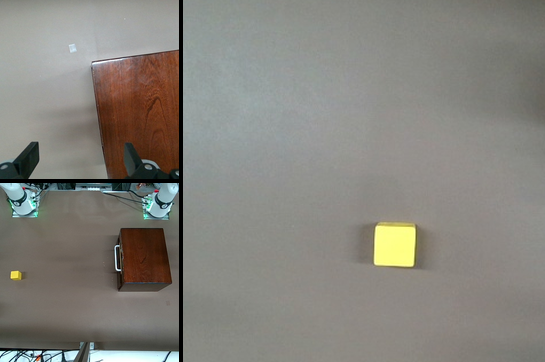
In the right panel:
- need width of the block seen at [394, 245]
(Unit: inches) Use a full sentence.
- The true width of the block seen at [394, 245] is 2.0 in.
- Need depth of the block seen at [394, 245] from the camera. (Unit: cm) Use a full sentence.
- The block seen at [394, 245] lies at roughly 54.4 cm from the camera.
